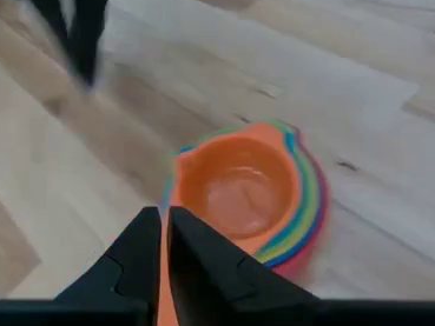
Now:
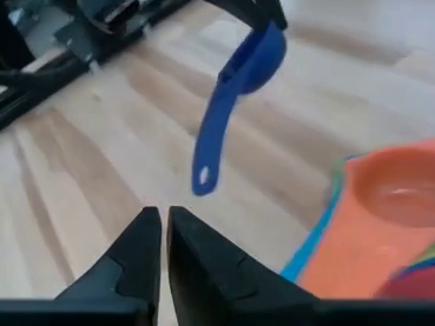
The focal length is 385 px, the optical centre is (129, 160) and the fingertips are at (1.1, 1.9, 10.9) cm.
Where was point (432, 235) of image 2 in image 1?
[252, 246]
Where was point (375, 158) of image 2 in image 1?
[205, 151]
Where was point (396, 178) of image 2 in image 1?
[226, 170]
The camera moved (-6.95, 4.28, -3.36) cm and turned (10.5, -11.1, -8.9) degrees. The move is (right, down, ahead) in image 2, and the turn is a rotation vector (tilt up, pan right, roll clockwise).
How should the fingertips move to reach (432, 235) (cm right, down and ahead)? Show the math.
Match in image 1: (252, 246)
Lens distortion: small
Corrected for the turn = (252, 246) rotated by (-10.5, 11.1, 8.9) degrees = (329, 363)
Parallax in y = 363 - 235 = 128 px
Pixels from centre = 363 - 160 = 203 px
Depth = (focal length * move down - pixels from centre * move ahead) / parallax = (385 * 4.28 - 203 * (-3.36)) / 128 = (1647.8 - (-682.08)) / 128 = 2329.88 / 128 = 18.2 cm
Right of the camera ≈ 14.5 cm
Down from the camera ≈ 3.6 cm
Offset = (right, down, depth) - fingertips = (14.5, 3.6, 18.2) - (1.1, 1.9, 10.9) = (13.4, 1.7, 7.3) cm
Between the fingers? no
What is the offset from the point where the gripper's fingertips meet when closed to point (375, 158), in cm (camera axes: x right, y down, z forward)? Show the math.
Match in image 1: (205, 151)
Lens distortion: small
Corrected for the turn = (205, 151) rotated by (-10.5, 11.1, 8.9) degrees = (283, 243)
Parallax in x = 283 - 375 = -92 px
Pixels from centre = 283 - 129 = 154 px
Depth = (focal length * move right - pixels from centre * move ahead) / parallax = (385 * (-6.95) - 154 * (-3.36)) / (-92) = (-2675.75 - (-517.44)) / (-92) = -2158.31 / (-92) = 23.5 cm
Right of the camera ≈ 15.2 cm
Down from the camera ≈ -0.1 cm
Offset = (right, down, depth) - fingertips = (15.2, -0.1, 23.5) - (1.1, 1.9, 10.9) = (14.1, -2.0, 12.6) cm
Between the fingers? no
